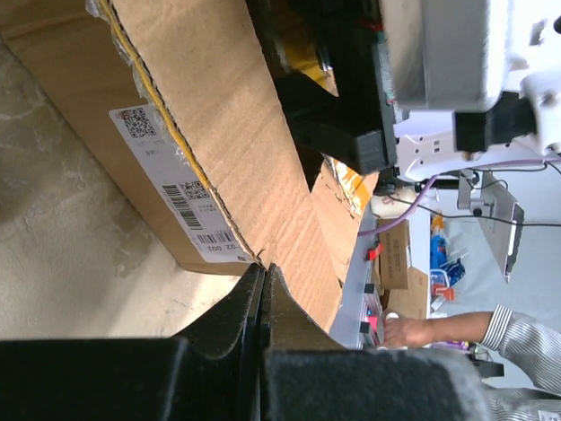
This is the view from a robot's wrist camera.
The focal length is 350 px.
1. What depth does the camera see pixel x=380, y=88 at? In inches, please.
I'd say 5.5 inches.
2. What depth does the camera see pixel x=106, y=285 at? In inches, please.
I'd say 8.7 inches.
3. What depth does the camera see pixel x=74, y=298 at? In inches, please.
I'd say 7.9 inches.
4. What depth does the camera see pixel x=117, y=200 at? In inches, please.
I'd say 9.0 inches.
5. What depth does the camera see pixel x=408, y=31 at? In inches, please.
I'd say 3.4 inches.
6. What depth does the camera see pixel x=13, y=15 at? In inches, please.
I'd say 6.1 inches.
